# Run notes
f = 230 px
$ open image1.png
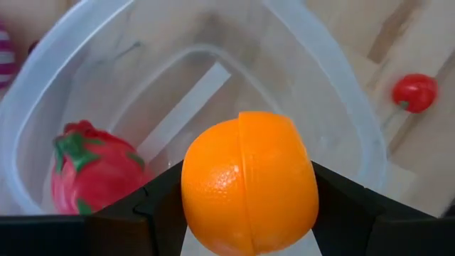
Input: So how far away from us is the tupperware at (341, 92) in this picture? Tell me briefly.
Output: The depth is 15.7 cm.
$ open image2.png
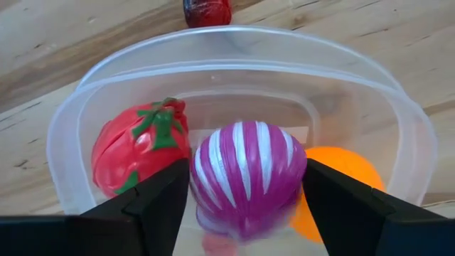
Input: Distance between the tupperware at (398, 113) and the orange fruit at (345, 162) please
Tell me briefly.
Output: It comes to 5.5 cm.
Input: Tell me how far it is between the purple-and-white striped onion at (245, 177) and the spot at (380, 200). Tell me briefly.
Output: ~4.2 cm
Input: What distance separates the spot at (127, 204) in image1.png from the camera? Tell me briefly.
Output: Estimated at 6.2 cm.
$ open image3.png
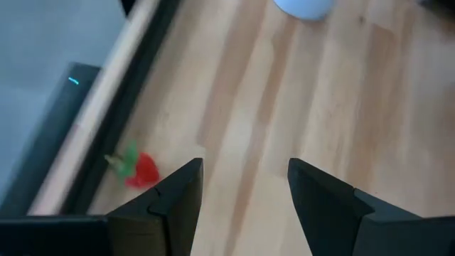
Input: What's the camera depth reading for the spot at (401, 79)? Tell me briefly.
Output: 30.1 cm, roughly.
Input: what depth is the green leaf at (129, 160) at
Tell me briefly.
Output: Depth: 22.4 cm.
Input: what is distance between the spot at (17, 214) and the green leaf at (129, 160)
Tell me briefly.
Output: Somewhere around 10.0 cm.
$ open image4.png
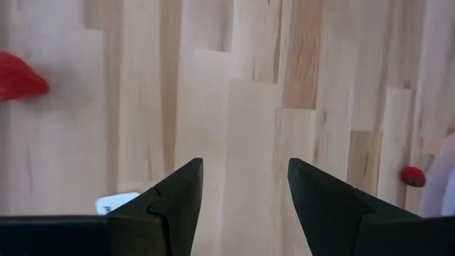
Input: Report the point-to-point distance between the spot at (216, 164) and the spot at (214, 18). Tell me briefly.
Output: That's roughly 12.4 cm.
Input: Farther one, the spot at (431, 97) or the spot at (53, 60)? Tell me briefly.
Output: That's the spot at (431, 97).
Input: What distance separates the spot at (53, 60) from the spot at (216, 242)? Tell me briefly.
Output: roughly 19.7 cm
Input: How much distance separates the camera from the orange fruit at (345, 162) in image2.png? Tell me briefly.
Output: 11.6 cm.
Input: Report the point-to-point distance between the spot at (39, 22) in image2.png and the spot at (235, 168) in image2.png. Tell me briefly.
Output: Looks like 12.9 cm.
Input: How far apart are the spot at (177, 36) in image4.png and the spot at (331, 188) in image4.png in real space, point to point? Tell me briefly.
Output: About 16.6 cm apart.
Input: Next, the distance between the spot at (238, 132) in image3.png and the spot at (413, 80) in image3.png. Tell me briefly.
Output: Approximately 25.4 cm.
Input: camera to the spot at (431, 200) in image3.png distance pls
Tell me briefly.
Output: About 27.2 cm from the camera.
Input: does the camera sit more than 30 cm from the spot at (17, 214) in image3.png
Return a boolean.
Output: false
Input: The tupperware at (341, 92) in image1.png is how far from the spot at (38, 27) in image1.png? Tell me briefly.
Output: Close to 18.6 cm.
